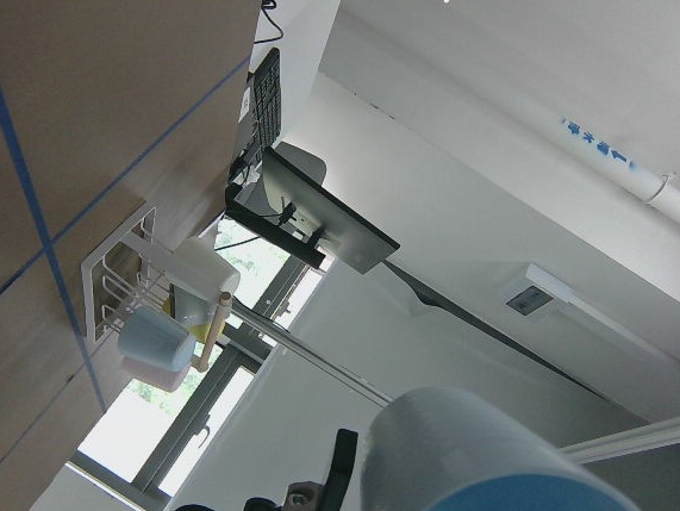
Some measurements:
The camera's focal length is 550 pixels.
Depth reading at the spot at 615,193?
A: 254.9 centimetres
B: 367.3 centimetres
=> A
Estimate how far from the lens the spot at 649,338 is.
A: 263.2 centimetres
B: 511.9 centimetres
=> A
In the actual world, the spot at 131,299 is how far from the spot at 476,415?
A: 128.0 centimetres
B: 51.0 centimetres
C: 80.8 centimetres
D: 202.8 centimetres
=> C
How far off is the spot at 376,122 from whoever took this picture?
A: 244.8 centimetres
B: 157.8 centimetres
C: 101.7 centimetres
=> A
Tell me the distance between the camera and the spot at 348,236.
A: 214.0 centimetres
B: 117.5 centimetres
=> B
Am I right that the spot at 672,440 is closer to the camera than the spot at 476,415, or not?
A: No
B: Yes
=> A
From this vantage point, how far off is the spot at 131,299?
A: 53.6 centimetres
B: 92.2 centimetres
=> B
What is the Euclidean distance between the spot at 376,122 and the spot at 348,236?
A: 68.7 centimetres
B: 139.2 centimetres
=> B
